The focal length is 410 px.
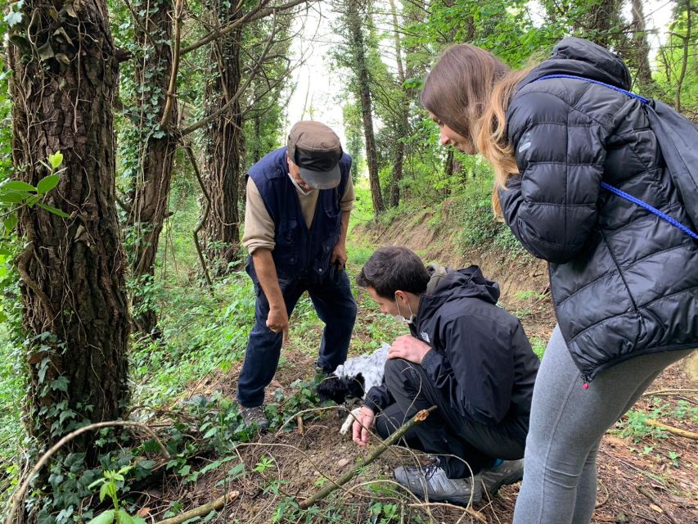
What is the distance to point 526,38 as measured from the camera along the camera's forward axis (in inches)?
188

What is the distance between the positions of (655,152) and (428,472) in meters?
1.64

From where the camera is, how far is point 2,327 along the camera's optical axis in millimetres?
4293

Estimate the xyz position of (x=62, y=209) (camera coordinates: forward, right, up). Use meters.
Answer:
(2.12, -1.49, 0.27)

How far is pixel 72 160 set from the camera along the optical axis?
2135 millimetres

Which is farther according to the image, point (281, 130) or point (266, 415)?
point (281, 130)

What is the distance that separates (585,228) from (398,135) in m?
14.7

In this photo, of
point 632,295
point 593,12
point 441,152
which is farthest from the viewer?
point 441,152

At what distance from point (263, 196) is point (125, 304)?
3.53ft

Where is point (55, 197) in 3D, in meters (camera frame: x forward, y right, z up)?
(2.10, -1.51, 0.33)

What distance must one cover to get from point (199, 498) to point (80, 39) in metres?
2.47

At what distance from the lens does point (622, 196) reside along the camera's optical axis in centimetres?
105

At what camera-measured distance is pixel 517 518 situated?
4.62ft

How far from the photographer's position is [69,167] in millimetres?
2127

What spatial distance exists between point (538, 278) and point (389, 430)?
4988 millimetres

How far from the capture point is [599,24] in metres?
5.64

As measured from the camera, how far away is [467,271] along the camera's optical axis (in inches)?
80.1

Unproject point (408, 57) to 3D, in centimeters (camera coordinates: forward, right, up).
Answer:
(1171, 172, 586)

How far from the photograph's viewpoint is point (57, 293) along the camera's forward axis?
2.20m

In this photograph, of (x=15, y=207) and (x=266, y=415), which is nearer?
(x=15, y=207)

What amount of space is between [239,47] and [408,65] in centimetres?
756

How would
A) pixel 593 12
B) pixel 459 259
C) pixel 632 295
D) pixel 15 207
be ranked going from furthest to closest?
pixel 459 259
pixel 593 12
pixel 15 207
pixel 632 295
